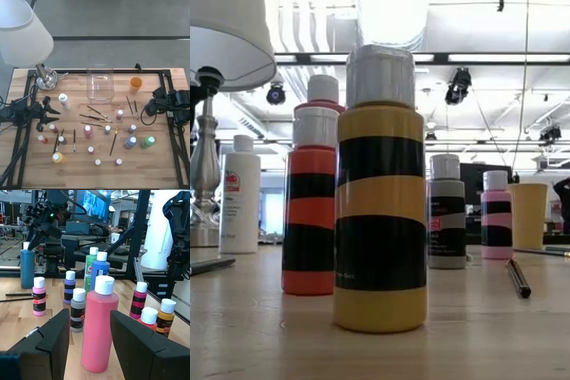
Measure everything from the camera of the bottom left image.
How far to go forward till I'm level with the pink bottle at (99, 327)?
Options: 13.5 cm | 6.2 cm
=> 13.5 cm
Figure out whether the pink bottle at (99, 327) lies left or right of the hand.
Options: left | right
=> right
in gripper frame, up/down to the pink bottle at (99, 327)?
Options: 9.8 cm down | 9.8 cm up
=> 9.8 cm down
